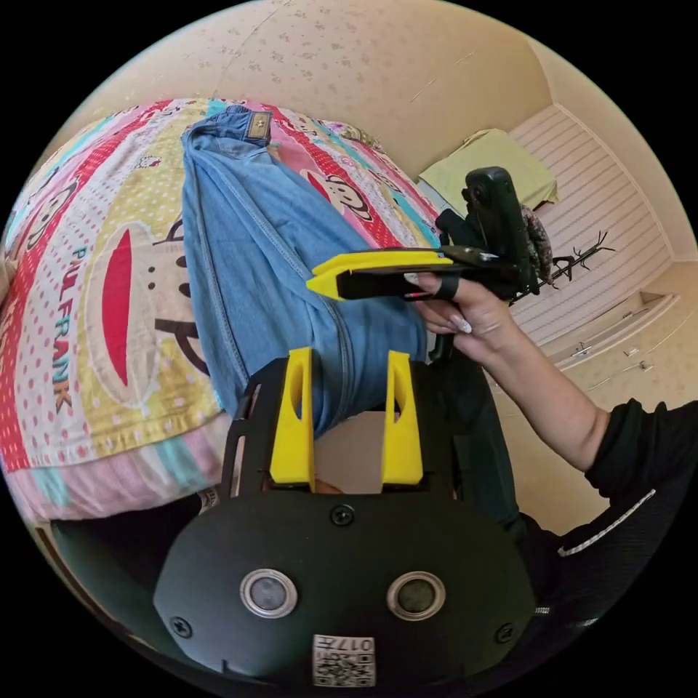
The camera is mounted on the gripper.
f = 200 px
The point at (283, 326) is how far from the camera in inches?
The distance between the lens and the point at (283, 326) is 9 inches.
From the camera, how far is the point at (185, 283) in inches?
The depth at the point at (185, 283) is 7 inches.
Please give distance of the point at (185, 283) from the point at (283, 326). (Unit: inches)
The point at (185, 283) and the point at (283, 326) sit about 5 inches from each other.
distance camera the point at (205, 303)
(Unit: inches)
In camera coordinates, the point at (205, 303) has a depth of 7 inches.
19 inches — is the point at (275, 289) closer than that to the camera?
Yes.
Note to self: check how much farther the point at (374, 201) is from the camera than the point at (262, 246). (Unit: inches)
Taking the point at (262, 246) as the reference, the point at (374, 201) is farther away by 14 inches.
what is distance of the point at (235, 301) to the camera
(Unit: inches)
The camera sees the point at (235, 301) at a depth of 8 inches.
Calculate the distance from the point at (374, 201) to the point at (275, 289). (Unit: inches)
The direct distance between the point at (374, 201) and the point at (275, 289) works out to 25 inches.
